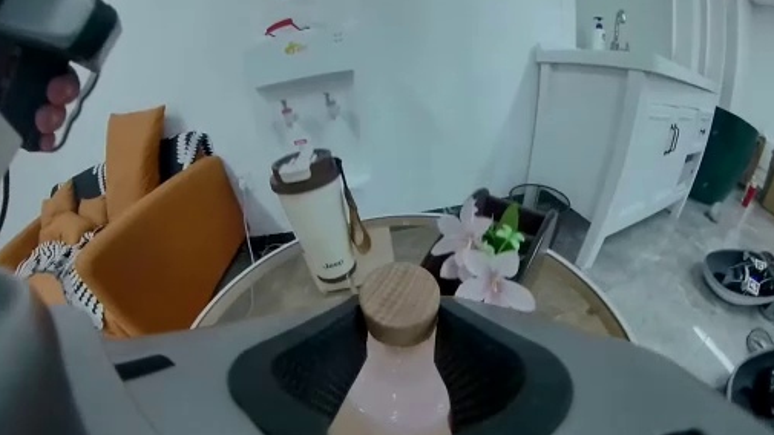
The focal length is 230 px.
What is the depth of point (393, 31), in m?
0.72
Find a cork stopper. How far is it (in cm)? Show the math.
Location: (400, 293)
Edges: (399, 262), (399, 345)
Apparent span = 345 − 262 = 83 px
Physical span ≈ 3.5 cm
Distance from the camera = focal length × physical span / apparent span = 230 × 3.5 / 83 = 9.7 cm
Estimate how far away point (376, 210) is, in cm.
104.8
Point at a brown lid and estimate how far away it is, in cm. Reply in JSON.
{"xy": [325, 170], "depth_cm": 25.8}
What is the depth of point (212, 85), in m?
0.67
